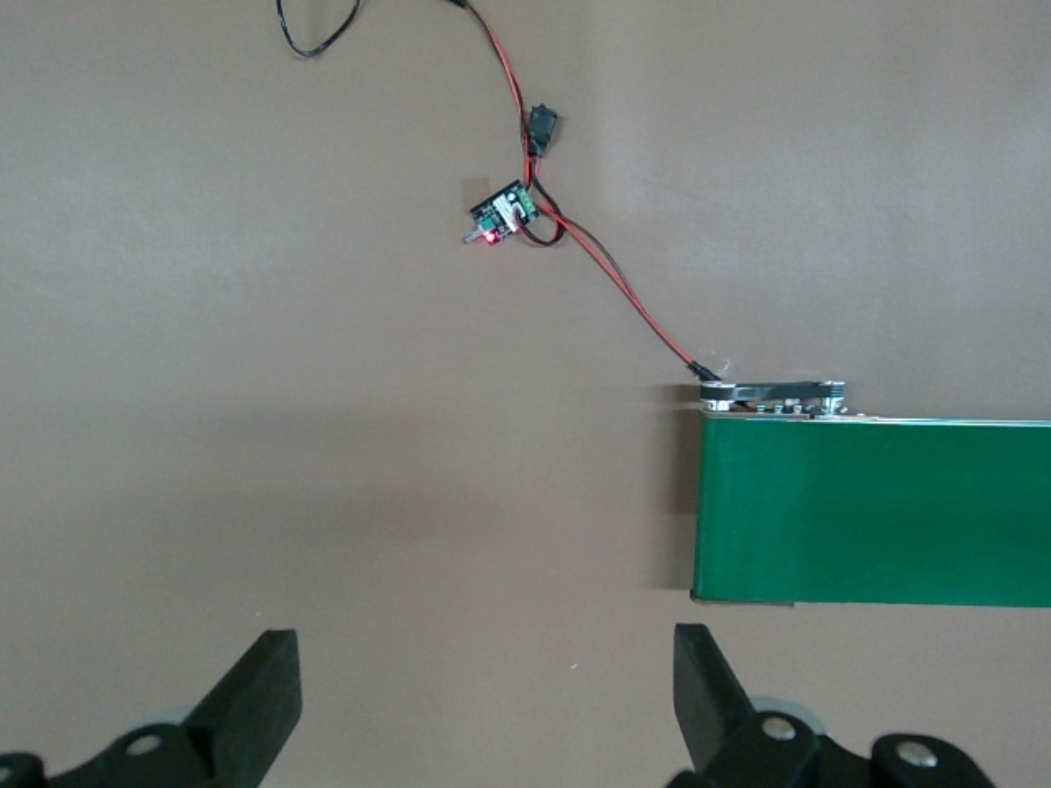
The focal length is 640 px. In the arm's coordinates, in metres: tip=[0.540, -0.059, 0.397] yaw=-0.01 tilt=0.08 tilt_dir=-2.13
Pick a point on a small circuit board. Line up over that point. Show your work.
Small circuit board: at (503, 215)
Spot straight below the gripper: (538, 400)
Offset right in the image ≈ -0.028 m
Offset up in the image ≈ 0.158 m
Image right, in the arm's axes = (cos(yaw), sin(yaw)) = (cos(-0.01), sin(-0.01)) = (1.000, -0.010)
Image up, in the arm's axes = (-sin(yaw), cos(yaw)) = (0.010, 1.000)
Move = offset right × image right + offset up × image up = -0.028 × (1.000, -0.010) + 0.158 × (0.010, 1.000) = (-0.026, 0.158) m
New position = tip + move = (0.540, -0.059) + (-0.026, 0.158) = (0.514, 0.099) m
Length of the move = √((-0.026)² + 0.158²) = 0.160 m
Already lined up (within 0.02 m)? 0.160 ≥ 0.02, so no
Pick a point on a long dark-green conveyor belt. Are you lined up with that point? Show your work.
Long dark-green conveyor belt: at (871, 509)
Spot straight below the gripper: (538, 400)
Offset right in the image ≈ 0.262 m
Offset up in the image ≈ -0.078 m
Image right, in the arm's axes = (cos(yaw), sin(yaw)) = (cos(-0.01), sin(-0.01)) = (1.000, -0.010)
Image up, in the arm's axes = (-sin(yaw), cos(yaw)) = (0.010, 1.000)
Move = offset right × image right + offset up × image up = 0.262 × (1.000, -0.010) + (-0.078) × (0.010, 1.000) = (0.261, -0.081) m
New position = tip + move = (0.540, -0.059) + (0.261, -0.081) = (0.801, -0.140) m
Length of the move = √(0.261² + (-0.081)²) = 0.273 m
Lined up (within 0.02 m)? 0.273 ≥ 0.02, so no
